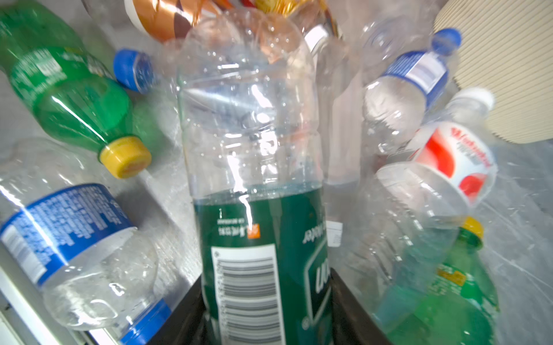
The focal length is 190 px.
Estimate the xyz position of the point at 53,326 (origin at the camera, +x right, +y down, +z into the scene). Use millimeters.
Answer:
(-176, 122, 158)

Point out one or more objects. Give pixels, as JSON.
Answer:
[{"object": "green-label bottle", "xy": [254, 120]}]

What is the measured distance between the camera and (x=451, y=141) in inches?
6.04

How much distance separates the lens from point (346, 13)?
251 mm

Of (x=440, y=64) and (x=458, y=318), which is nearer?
(x=458, y=318)

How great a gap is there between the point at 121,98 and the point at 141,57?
41 mm

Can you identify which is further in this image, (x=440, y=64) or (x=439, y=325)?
(x=440, y=64)

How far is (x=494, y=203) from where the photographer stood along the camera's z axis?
0.215m

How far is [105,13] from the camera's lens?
0.714 feet

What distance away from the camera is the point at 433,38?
0.209 m

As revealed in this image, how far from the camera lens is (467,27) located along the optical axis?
22.0 centimetres

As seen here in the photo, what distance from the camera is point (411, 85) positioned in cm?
16.8

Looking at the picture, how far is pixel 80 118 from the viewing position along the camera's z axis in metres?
0.138

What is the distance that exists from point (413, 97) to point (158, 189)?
9.58 inches

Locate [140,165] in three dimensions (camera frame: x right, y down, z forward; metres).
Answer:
(-0.106, -0.001, 0.157)

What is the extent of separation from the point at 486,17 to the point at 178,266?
385 millimetres

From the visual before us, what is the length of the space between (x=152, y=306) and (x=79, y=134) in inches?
5.11

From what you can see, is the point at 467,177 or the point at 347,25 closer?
the point at 467,177
